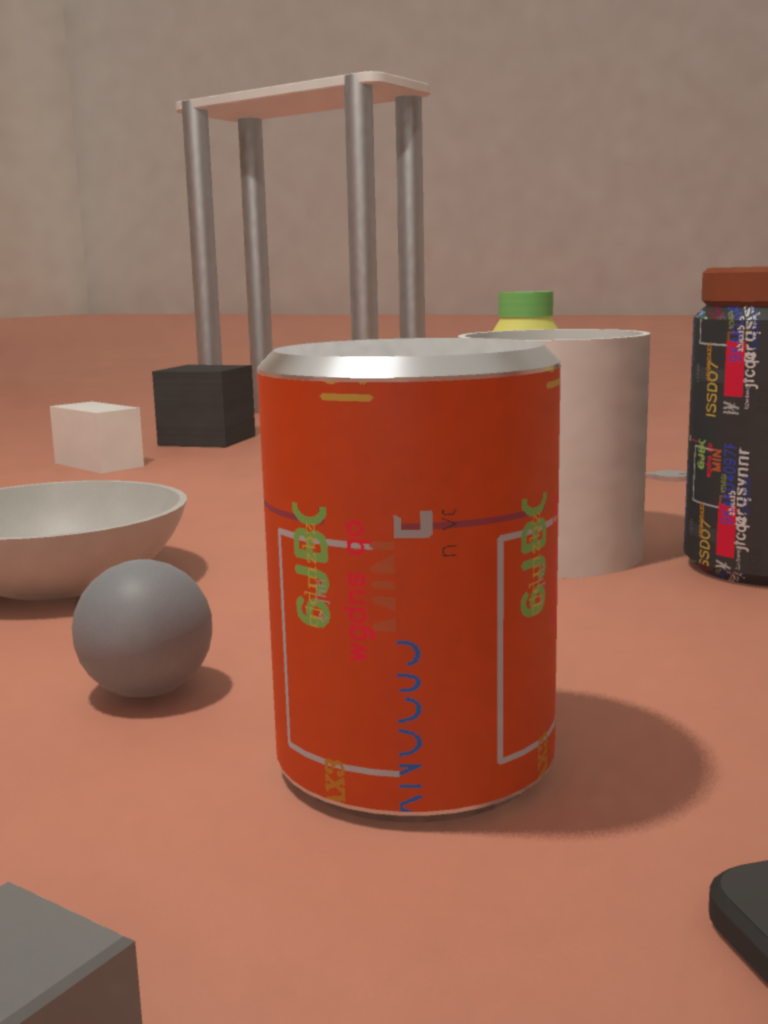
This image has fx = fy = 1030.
From the lens, point column 157, row 839 is about 241 millimetres away.
The actual distance between the can at column 412, row 570 and the block at column 97, row 436 is close to 518 millimetres.
From the viewpoint of this photo, point column 140, row 258 is 4191 millimetres away.
Point column 767, row 579 lies at roughly 416 millimetres from the camera.
Of the bowl at column 82, row 551 and the block at column 97, row 436, the one farther from the camera is the block.
Comparing the can at column 412, row 570 and point column 534, row 144, the more distant object is point column 534, row 144.
